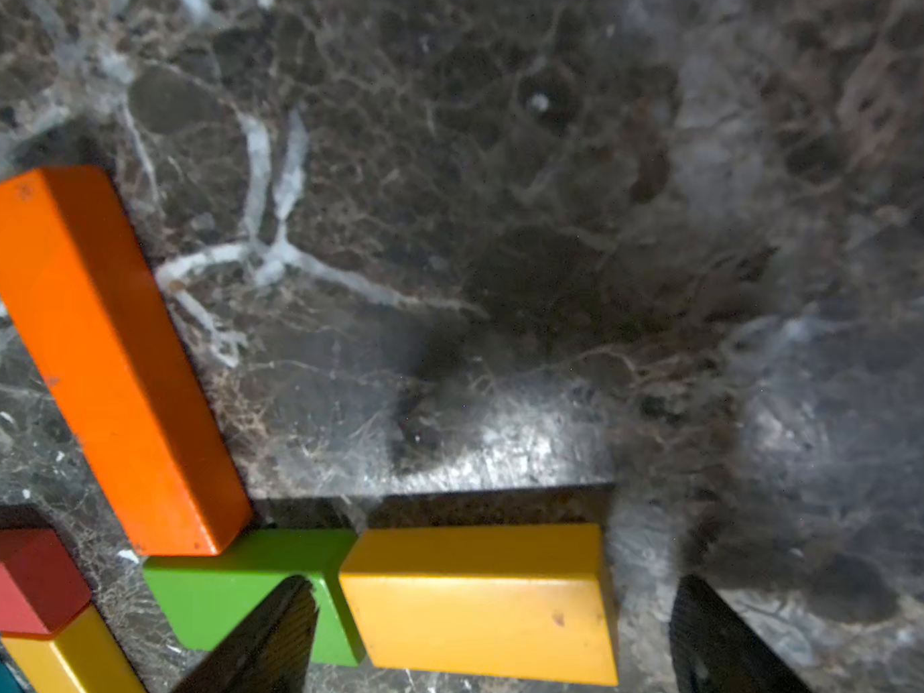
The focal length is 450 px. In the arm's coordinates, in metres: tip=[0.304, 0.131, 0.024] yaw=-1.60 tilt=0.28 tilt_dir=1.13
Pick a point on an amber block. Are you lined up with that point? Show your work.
Amber block: pixel (478, 600)
Spot straight below the gripper: (490, 592)
Gap right in the picture ≈ -0.002 m
Gap up in the picture ≈ -0.002 m
Picture right, in the arm's axes = (cos(yaw), sin(yaw)) = (cos(-1.60), sin(-1.60)) = (-0.029, -1.000)
Picture up, in the arm's axes = (-sin(yaw), cos(yaw)) = (1.000, -0.029)
Move = gap right × picture right + gap up × picture up = -0.002 × (-0.029, -1.000) + (-0.002) × (1.000, -0.029) = (-0.002, 0.002) m
Goal = tip + move = (0.304, 0.131) + (-0.002, 0.002) = (0.302, 0.133) m
Distance to move = √((-0.002)² + 0.002²) = 0.003 m
Lined up (within 0.02 m)? 0.003 < 0.02, so yes
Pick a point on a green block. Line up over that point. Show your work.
Green block: pixel (214, 587)
Spot straight below the gripper: (490, 592)
Gap right in the picture ≈ -0.074 m
Gap up in the picture ≈ -0.018 m
Picture right, in the arm's axes = (cos(yaw), sin(yaw)) = (cos(-1.60), sin(-1.60)) = (-0.029, -1.000)
Picture up, in the arm's axes = (-sin(yaw), cos(yaw)) = (1.000, -0.029)
Move = gap right × picture right + gap up × picture up = -0.074 × (-0.029, -1.000) + (-0.018) × (1.000, -0.029) = (-0.016, 0.075) m
Goal = tip + move = (0.304, 0.131) + (-0.016, 0.075) = (0.288, 0.206) m
Distance to move = √((-0.016)² + 0.075²) = 0.077 m
Lined up before moving (within 0.02 m)? 0.077 ≥ 0.02, so no
